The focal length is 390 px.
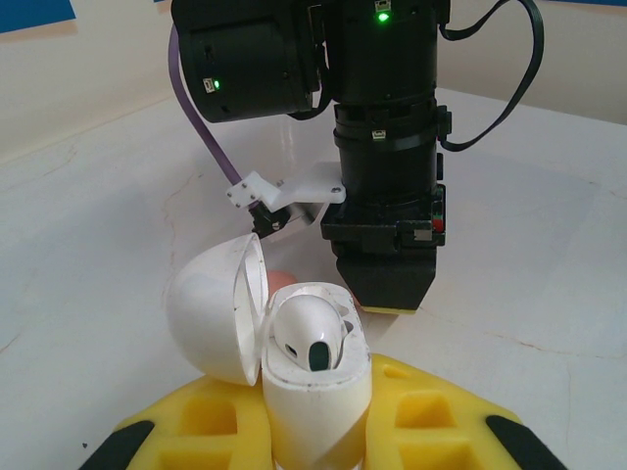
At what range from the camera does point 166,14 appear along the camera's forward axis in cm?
60.4

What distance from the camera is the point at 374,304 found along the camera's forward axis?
0.249m

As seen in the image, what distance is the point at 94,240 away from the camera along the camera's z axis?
1.171 ft

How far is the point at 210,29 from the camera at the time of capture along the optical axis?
0.183 meters

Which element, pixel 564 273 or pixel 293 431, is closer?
pixel 293 431

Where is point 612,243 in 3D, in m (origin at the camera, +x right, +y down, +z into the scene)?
(0.265, 0.008, 0.338)

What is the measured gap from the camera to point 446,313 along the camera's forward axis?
0.284 m

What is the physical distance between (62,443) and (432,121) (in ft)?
0.908

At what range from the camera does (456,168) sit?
438mm

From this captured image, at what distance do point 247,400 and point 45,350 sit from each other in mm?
272

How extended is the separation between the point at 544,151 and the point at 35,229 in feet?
1.862

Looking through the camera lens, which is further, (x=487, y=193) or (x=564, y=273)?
(x=487, y=193)

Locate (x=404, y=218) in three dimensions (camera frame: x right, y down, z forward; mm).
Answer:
(48, -8, 205)

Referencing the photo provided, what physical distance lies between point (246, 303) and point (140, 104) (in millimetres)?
656

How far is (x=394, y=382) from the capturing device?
7.3 cm

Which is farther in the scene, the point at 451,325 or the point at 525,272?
the point at 525,272

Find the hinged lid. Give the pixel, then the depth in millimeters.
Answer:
[217, 308], 63 millimeters

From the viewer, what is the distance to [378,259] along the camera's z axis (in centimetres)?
23.3

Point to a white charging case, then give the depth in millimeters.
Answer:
(323, 412), 62 millimeters
